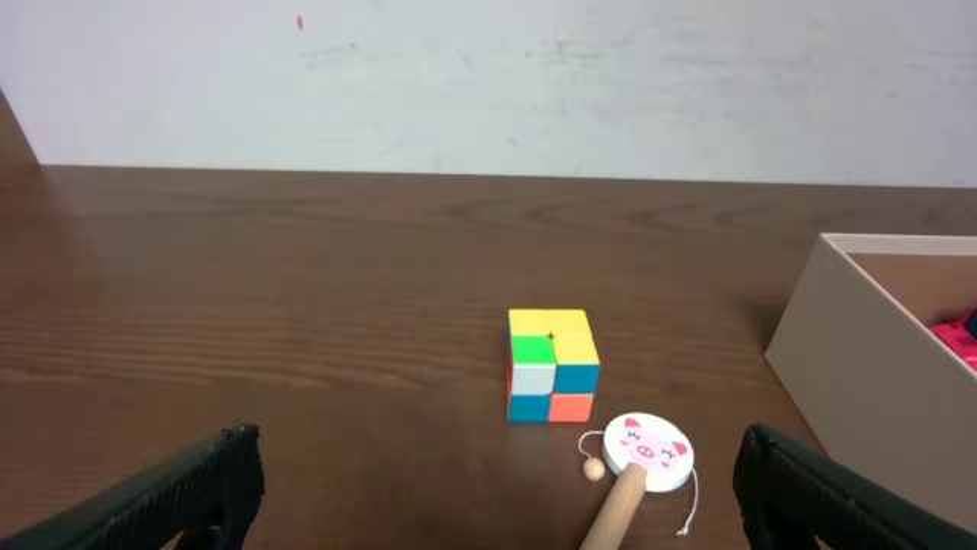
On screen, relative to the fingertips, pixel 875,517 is lower.
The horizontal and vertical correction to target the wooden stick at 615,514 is 6.1cm to the right and 14.2cm down.
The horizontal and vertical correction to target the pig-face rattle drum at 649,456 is 8.7cm to the right and 13.9cm down.
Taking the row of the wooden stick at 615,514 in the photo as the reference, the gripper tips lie above it.
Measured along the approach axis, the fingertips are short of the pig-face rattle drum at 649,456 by 13.2cm.
